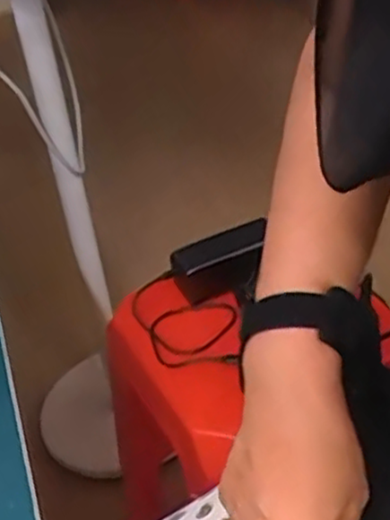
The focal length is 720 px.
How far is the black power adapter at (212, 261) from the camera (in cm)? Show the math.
Opposite edges: (171, 271), (264, 237)
Actual size ≈ 11.2 cm
Size in pixels = √((264 - 171)² + (271 - 237)²) = 99 px
Depth = focal length × actual size / size in pixels = 720 × 11.2 / 99 = 81.5 cm
